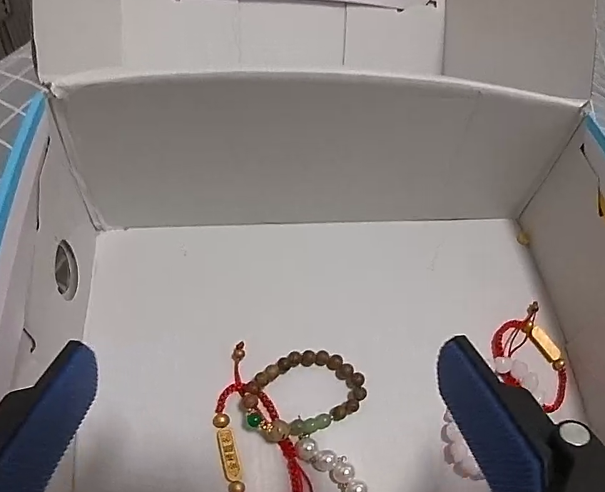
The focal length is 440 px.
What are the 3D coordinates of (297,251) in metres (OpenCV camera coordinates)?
(-0.004, 0.004, 0.292)

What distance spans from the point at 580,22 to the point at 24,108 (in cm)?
46.9

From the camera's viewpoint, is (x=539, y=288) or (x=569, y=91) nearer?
(x=569, y=91)

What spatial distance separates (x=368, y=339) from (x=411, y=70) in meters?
0.31

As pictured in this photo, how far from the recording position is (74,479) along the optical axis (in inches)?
7.48

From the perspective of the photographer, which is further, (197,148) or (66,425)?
(197,148)

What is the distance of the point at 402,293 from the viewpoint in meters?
0.29

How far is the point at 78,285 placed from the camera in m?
0.24

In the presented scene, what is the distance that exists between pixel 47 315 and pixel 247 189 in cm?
14.1

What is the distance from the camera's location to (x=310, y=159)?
0.26 metres

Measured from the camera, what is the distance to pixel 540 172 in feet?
0.95

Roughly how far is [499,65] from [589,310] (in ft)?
0.74

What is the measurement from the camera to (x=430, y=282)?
0.29 m

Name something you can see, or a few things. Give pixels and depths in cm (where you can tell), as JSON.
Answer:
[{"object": "short pearl strand", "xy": [337, 465]}, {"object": "white box", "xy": [305, 131], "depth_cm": 23.9}, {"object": "red cord bracelet", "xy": [260, 463]}, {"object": "brown bead bracelet", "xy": [310, 391]}]

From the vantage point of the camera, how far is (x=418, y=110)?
9.30 inches

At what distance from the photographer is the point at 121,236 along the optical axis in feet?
0.92

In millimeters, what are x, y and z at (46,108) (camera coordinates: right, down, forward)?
(-127, -68, 185)

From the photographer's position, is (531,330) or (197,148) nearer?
(197,148)
